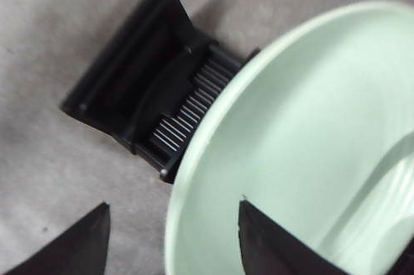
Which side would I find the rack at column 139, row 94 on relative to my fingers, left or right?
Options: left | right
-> left
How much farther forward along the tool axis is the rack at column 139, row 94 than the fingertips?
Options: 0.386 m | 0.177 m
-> 0.177 m
